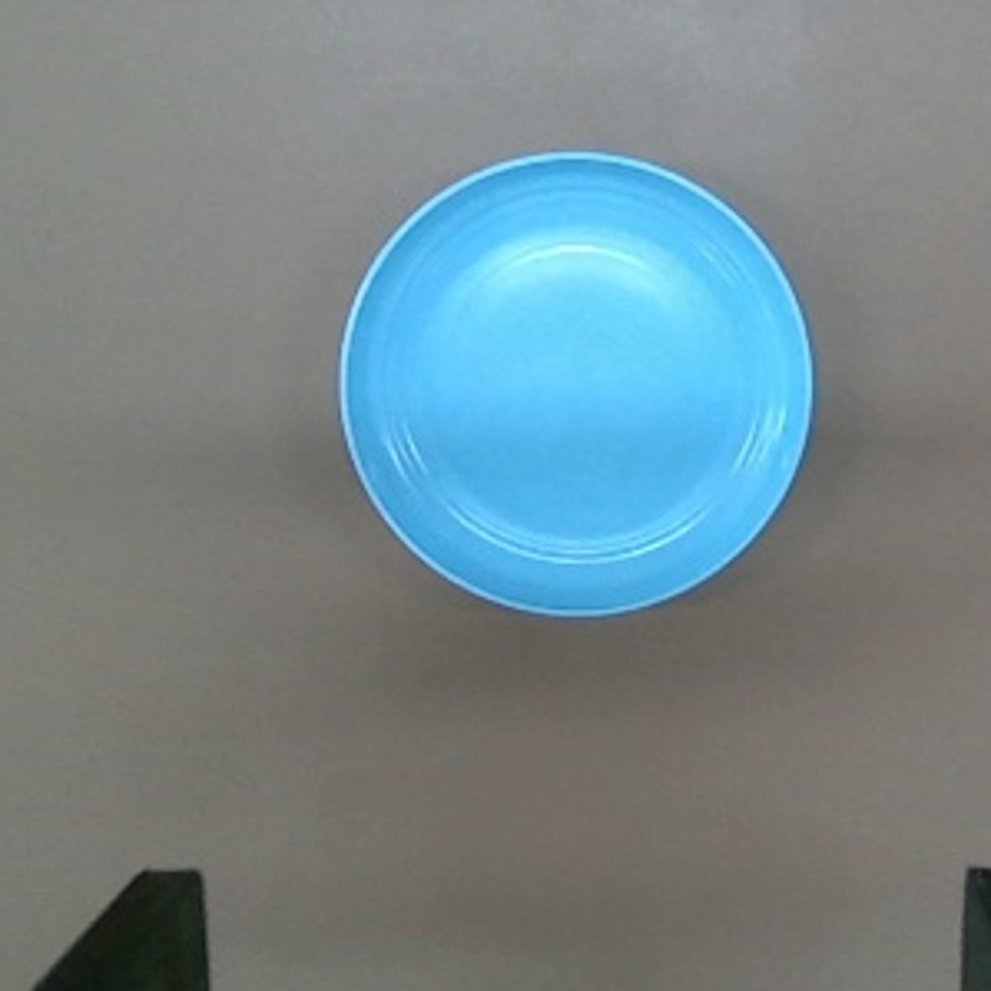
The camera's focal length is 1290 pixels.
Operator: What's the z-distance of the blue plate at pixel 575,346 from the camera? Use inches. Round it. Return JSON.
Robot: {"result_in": 22}
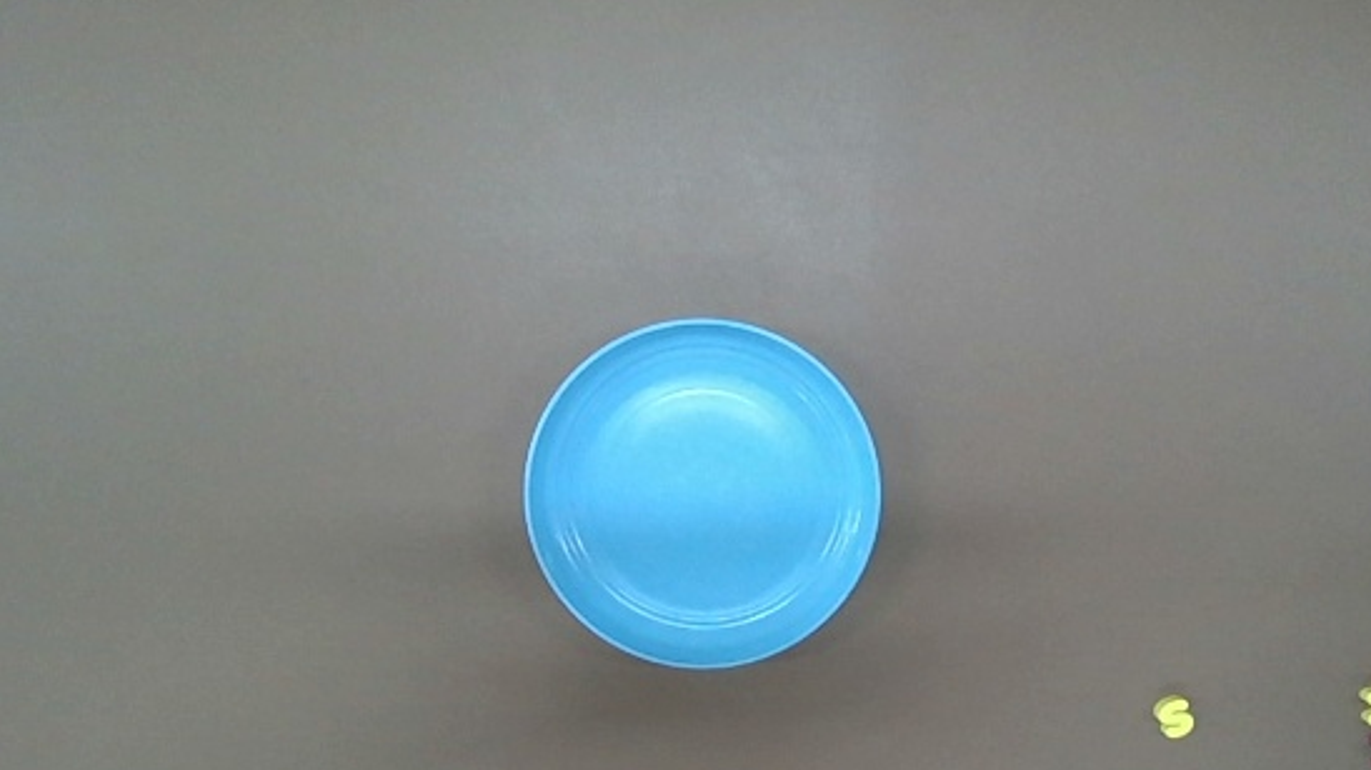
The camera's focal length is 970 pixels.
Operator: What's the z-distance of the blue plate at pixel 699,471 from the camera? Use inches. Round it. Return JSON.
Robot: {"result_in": 22}
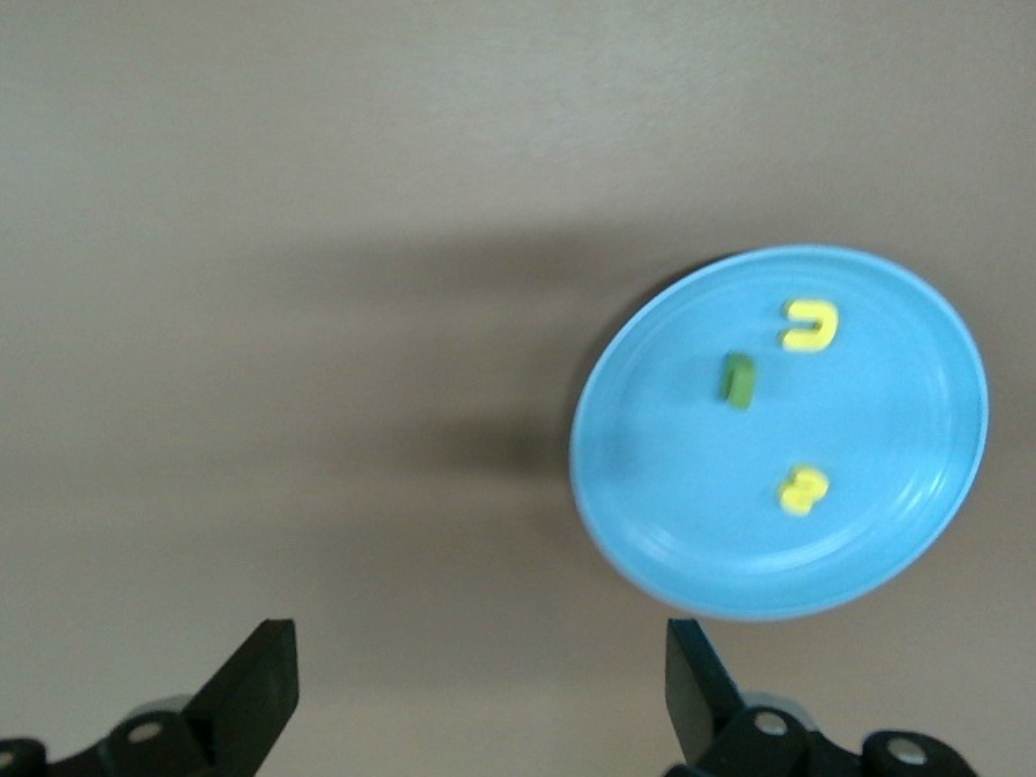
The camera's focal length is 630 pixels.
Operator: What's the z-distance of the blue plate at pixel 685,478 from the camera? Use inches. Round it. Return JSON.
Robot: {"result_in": 13}
